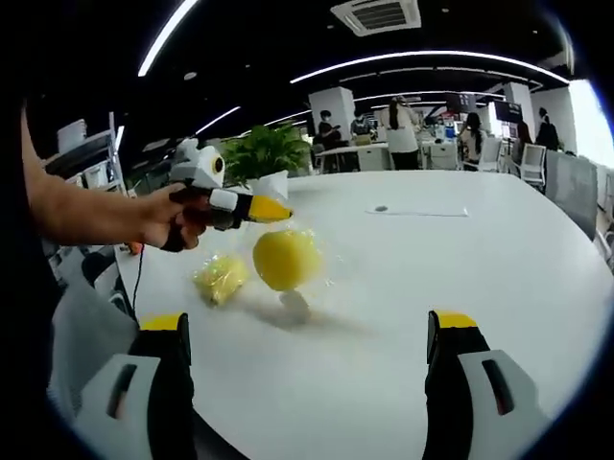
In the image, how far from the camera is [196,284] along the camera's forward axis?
327 mm

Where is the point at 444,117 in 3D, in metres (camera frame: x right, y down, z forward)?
(4.407, -3.530, 4.744)

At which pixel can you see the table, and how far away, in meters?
[460,268], 0.258 meters

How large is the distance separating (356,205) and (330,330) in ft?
1.480

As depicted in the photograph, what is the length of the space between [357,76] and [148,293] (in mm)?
5699

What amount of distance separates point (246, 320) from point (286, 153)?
0.620 metres

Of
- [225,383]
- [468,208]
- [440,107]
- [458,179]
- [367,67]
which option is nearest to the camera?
[225,383]

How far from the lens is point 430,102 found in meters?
4.769

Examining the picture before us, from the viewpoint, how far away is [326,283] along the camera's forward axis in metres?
0.321

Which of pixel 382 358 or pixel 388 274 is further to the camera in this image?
pixel 388 274

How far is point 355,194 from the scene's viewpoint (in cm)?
73.2

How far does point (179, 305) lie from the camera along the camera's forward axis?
1.060 feet

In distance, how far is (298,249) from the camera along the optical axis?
23.3 cm

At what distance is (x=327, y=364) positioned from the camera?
0.186 m

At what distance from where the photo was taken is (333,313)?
25.8 centimetres

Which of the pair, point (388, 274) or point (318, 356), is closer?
point (318, 356)

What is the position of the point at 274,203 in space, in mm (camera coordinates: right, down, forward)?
(-40, -27, 238)

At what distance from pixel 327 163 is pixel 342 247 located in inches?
148.82
